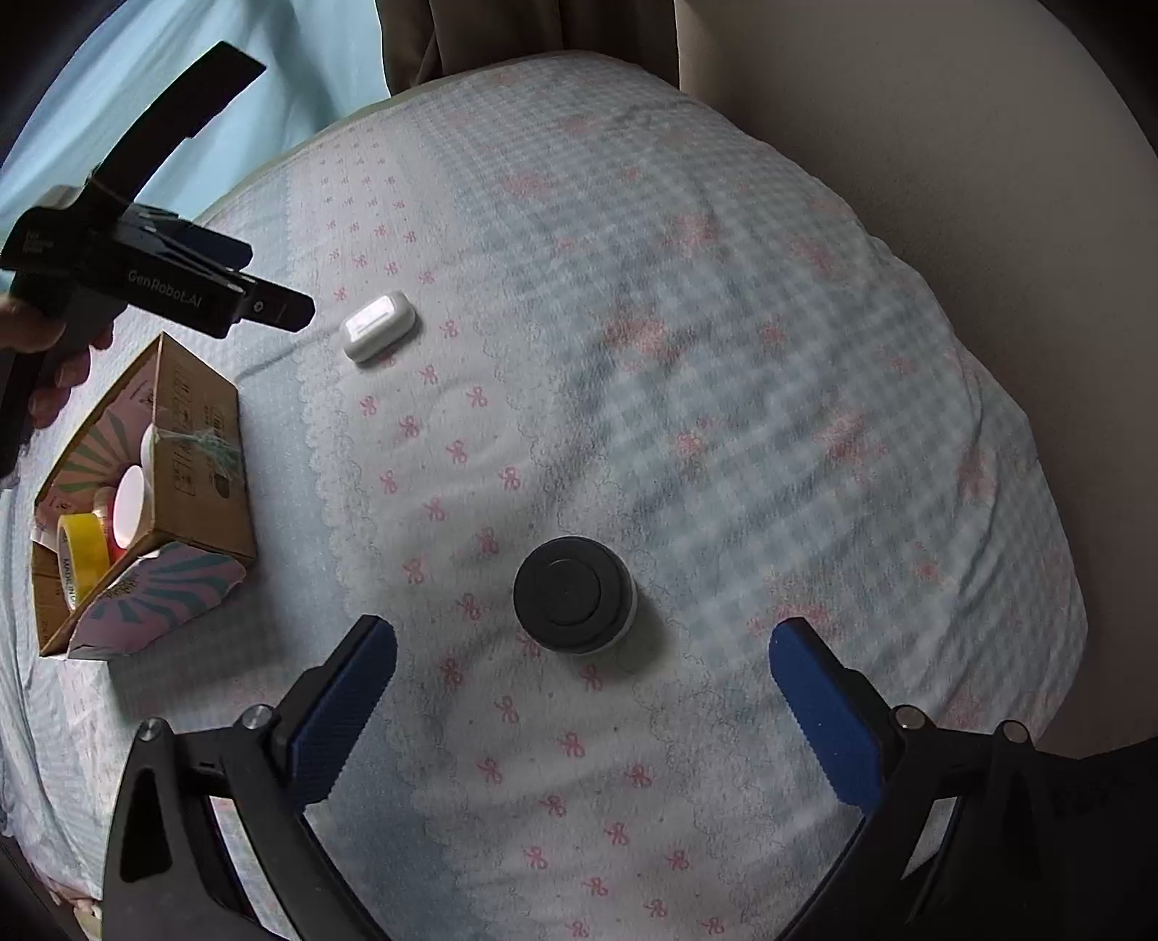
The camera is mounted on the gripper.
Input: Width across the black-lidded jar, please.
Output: roughly 2.1 in
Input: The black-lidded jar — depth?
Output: The camera is 7.4 in from the black-lidded jar.
